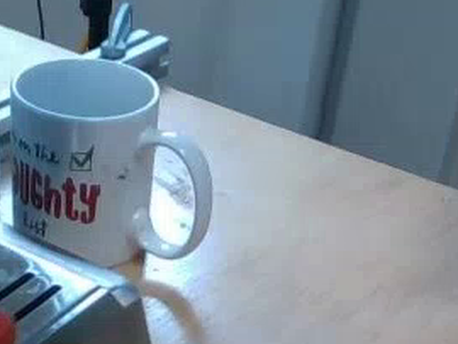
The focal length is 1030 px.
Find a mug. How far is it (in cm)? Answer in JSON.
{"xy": [87, 136], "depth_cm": 52.7}
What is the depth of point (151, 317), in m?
0.549
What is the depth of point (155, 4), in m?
1.324
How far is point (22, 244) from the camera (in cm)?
49.8
